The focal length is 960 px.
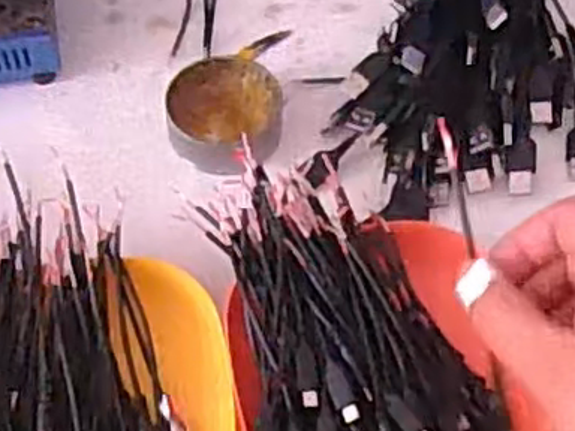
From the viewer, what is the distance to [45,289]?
45.1 cm

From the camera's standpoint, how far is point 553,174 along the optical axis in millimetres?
525

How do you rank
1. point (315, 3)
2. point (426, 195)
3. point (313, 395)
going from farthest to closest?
point (315, 3)
point (426, 195)
point (313, 395)

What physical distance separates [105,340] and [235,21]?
23.3cm

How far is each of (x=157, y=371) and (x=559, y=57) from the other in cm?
29.2

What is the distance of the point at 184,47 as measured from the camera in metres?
0.579

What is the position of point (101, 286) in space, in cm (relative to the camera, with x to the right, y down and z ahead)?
(-8.9, 3.4, 45.7)

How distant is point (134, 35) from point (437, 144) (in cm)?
19.9

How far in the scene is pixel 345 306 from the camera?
0.440 meters

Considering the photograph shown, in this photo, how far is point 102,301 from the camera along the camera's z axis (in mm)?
455

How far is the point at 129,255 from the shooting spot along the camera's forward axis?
0.462m

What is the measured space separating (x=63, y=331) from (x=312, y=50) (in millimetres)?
237

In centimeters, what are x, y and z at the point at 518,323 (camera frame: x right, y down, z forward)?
(8.0, 3.7, 33.6)

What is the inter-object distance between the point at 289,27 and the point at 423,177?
13.6 centimetres

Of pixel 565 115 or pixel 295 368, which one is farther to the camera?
pixel 565 115

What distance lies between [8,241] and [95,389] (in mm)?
85

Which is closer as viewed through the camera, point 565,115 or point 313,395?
point 313,395

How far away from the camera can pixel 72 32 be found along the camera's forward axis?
584 mm

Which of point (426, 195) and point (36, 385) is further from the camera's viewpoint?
point (426, 195)

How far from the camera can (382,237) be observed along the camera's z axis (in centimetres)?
47.0

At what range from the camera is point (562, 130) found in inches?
21.30

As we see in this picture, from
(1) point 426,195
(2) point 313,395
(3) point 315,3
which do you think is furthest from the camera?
(3) point 315,3

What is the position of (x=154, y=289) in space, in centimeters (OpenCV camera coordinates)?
(-6.4, 3.5, 46.0)
